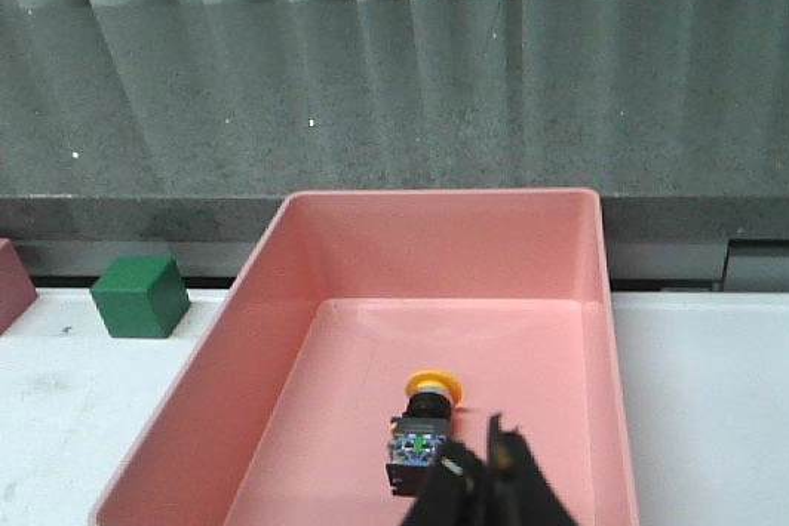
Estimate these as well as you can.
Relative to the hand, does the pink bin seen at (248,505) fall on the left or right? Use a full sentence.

The lateral correction needed for the pink bin seen at (248,505) is to the left.

